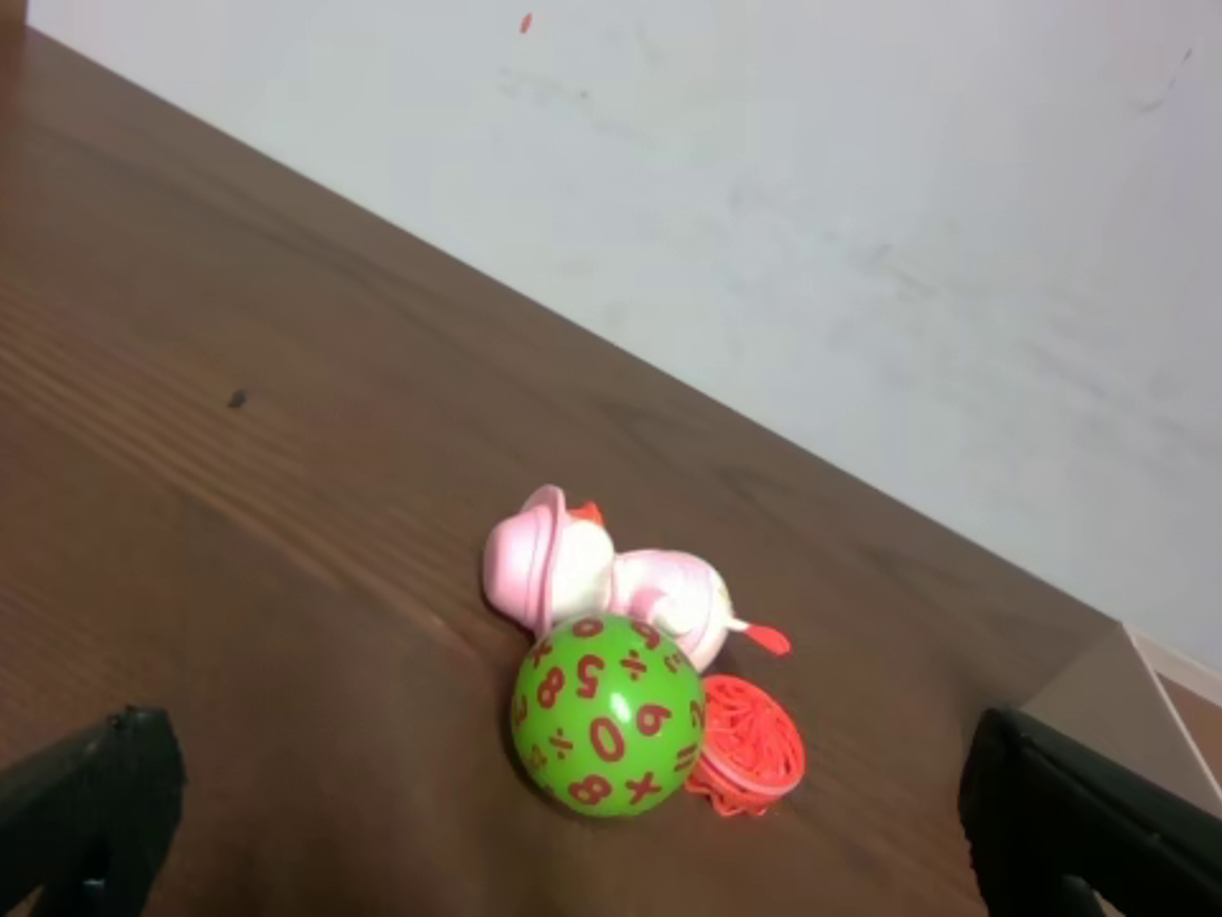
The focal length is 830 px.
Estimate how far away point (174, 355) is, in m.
0.39
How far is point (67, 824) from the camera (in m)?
0.08
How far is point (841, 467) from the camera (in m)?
0.63
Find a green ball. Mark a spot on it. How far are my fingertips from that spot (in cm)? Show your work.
Where the fingertips would meet: pixel (549, 751), depth ≈ 9.5 cm
Green ball: pixel (607, 709), depth ≈ 25.2 cm
Ahead = object depth - fingertip depth = 25.2 - 9.5 = 15.7 cm
Right of the fingertips ≈ 1.6 cm
Down from the fingertips ≈ 4.3 cm
Straight-line distance = √(ahead² + right² + down²) = √(15.7² + 1.6² + 4.3²) = 16.4 cm
